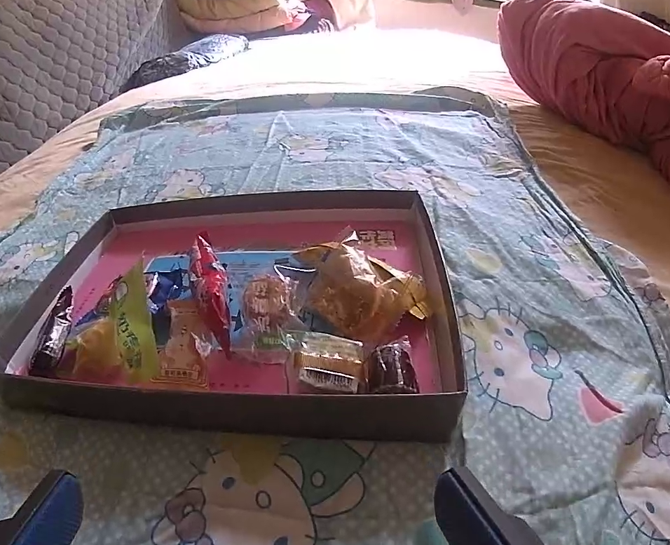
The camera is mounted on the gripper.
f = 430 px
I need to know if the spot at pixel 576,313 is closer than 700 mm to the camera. Yes
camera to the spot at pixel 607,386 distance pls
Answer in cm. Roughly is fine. 23 cm
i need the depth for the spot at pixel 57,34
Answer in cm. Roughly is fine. 83 cm
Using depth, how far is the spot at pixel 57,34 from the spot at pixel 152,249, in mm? 935 mm
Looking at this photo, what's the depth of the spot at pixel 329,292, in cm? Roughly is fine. 26 cm
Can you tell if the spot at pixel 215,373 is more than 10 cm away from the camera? Yes
